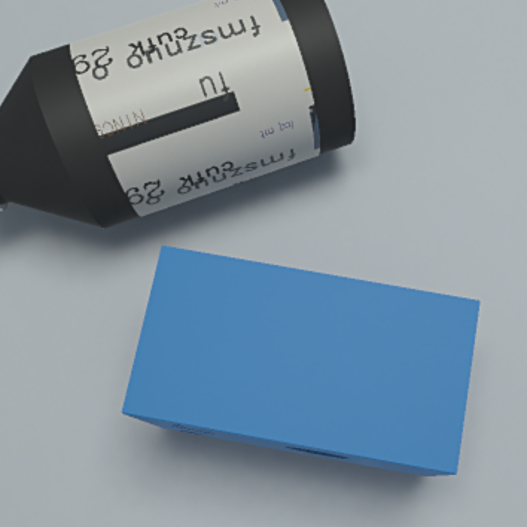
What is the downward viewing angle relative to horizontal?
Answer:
71 deg
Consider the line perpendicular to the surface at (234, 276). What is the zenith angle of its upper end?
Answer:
0 deg
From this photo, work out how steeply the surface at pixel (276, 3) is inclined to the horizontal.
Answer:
12 deg
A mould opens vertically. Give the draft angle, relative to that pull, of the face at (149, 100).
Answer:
69 deg
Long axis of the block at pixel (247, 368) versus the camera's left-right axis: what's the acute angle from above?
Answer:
11 deg
